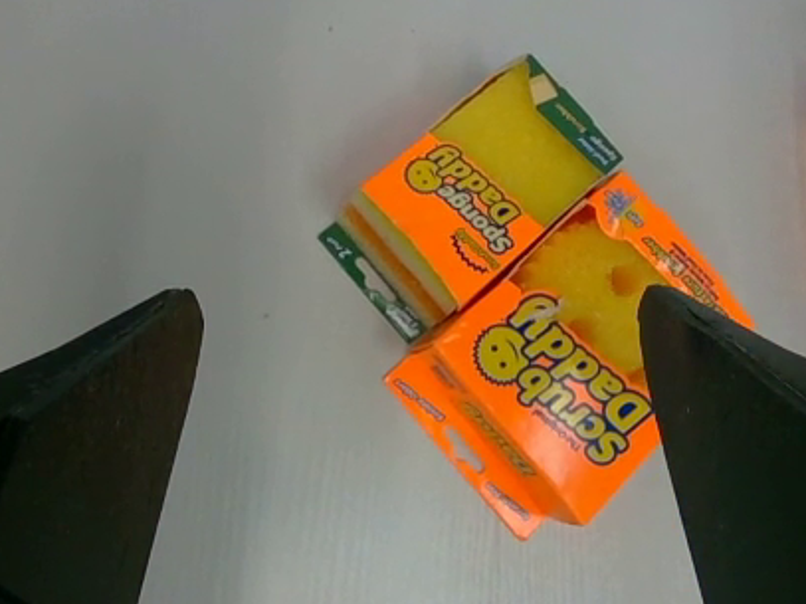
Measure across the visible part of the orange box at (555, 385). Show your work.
Physical span ≈ 15.5 cm
Opposite edges: (460, 471), (700, 257)
Span in the image = √((700 − 460)² + (471 − 257)²) = 322 px
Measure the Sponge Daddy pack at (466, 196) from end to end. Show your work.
Physical span ≈ 13.8 cm
Opposite edges: (363, 289), (575, 101)
Span in the image = √((575 − 363)² + (289 − 101)²) = 283 px
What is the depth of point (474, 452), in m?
0.367
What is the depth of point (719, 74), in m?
0.467
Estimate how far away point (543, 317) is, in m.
0.351
